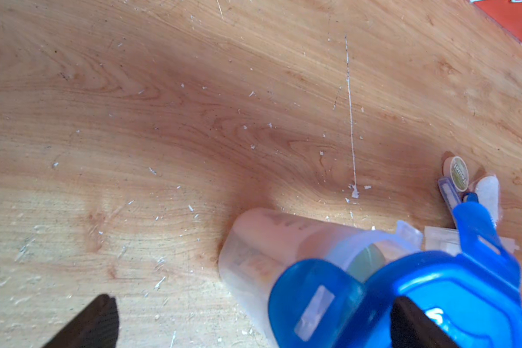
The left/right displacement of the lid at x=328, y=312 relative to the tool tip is 2.7 cm to the right.
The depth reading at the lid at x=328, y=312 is 11.3 cm.
